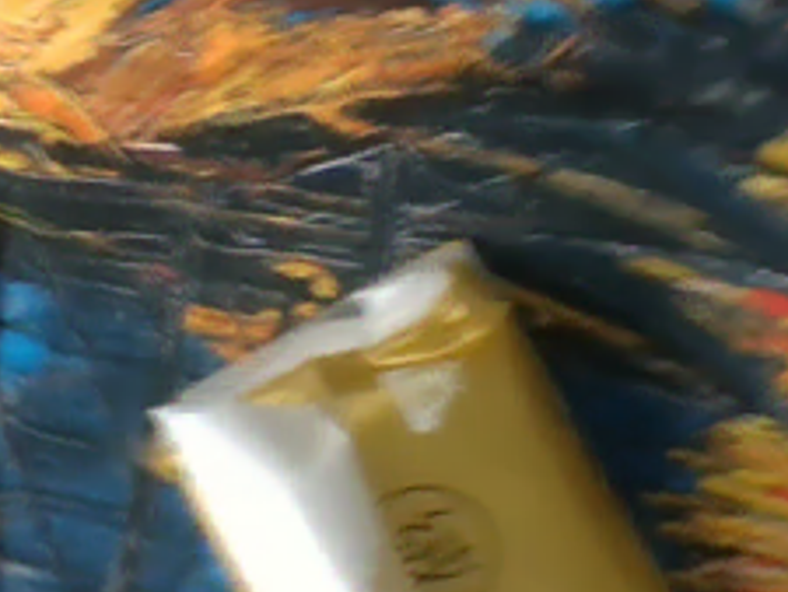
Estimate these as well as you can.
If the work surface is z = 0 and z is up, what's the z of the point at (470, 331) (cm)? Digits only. 4.6
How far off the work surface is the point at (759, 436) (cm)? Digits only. 0.0
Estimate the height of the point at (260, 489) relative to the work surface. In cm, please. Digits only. 6.8
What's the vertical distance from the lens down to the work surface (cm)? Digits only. 40.1
